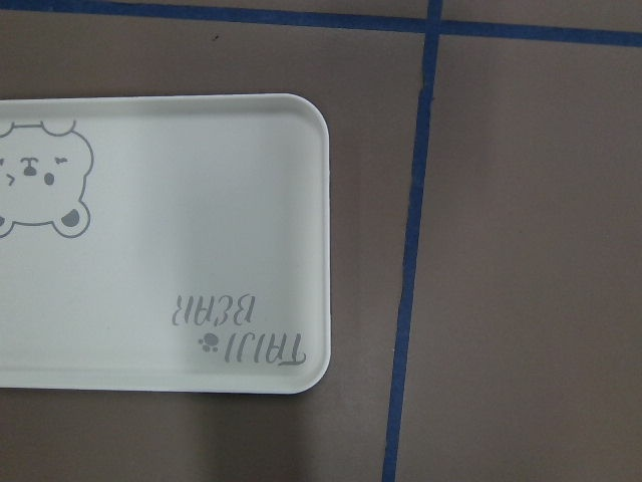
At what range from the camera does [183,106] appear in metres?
0.347

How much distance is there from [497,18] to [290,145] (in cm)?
17.3

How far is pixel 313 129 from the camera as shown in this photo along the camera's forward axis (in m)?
0.342

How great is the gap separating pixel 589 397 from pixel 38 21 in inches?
19.89

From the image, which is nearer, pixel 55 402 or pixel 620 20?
pixel 620 20

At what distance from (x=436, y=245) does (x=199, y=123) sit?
0.200 metres

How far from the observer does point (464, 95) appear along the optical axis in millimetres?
337

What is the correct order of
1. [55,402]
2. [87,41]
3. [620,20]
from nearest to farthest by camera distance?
[620,20], [87,41], [55,402]

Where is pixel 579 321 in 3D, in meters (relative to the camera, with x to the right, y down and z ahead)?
(0.191, 0.061, 0.344)

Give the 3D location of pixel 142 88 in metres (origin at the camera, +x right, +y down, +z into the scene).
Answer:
(-0.136, -0.114, 0.351)

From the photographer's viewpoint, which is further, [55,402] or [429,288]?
[55,402]

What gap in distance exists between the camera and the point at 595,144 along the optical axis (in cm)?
33.4

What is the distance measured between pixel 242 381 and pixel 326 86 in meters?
0.232

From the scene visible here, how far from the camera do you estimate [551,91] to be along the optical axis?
0.333 m

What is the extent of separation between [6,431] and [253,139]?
0.314 metres

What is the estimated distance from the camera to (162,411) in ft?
1.211

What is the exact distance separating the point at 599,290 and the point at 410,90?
202mm

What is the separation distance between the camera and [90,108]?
35.1 cm

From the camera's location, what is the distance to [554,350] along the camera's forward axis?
0.347 meters

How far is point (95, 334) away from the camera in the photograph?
0.367 m

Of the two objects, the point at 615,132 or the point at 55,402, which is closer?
the point at 615,132

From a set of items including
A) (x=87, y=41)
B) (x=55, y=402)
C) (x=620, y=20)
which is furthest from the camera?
(x=55, y=402)

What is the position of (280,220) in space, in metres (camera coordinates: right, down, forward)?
(-0.032, -0.014, 0.350)
